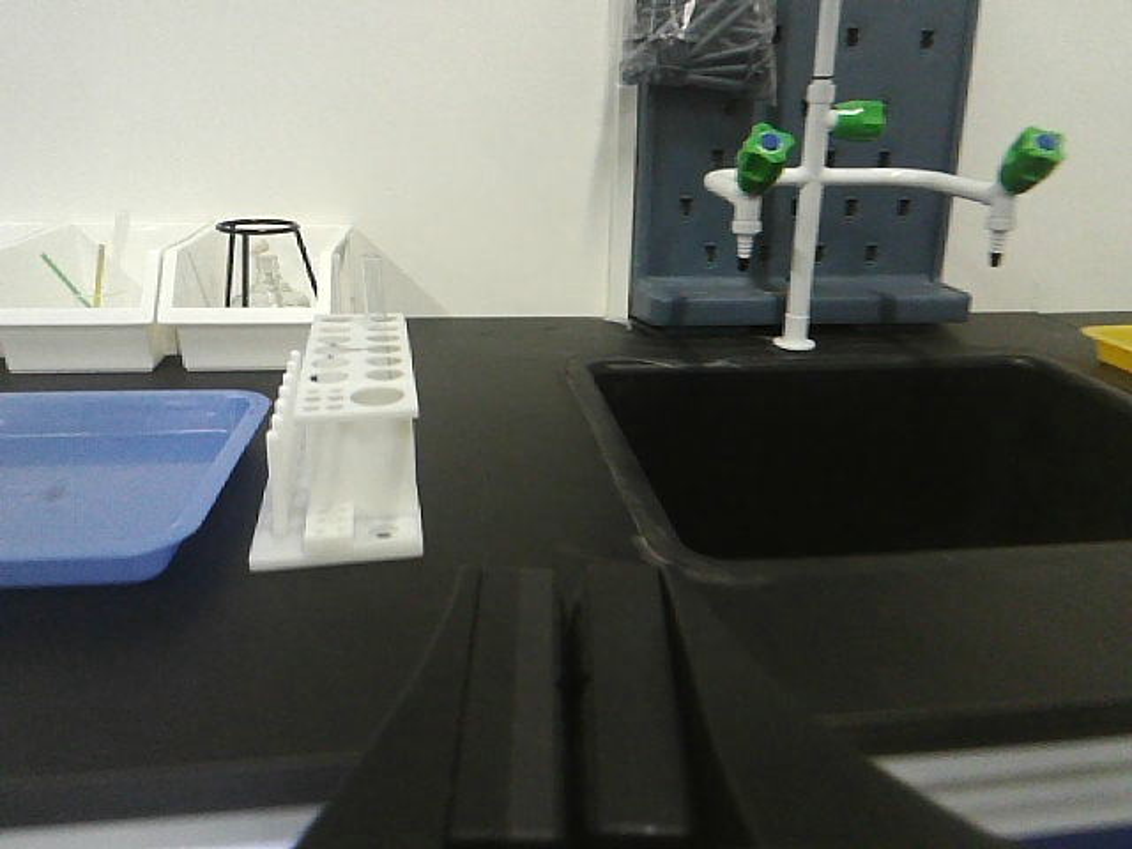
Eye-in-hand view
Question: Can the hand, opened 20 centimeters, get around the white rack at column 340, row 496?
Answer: Yes

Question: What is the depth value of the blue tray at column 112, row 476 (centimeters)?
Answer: 62.5

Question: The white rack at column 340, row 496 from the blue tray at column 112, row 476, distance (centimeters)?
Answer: 20.3

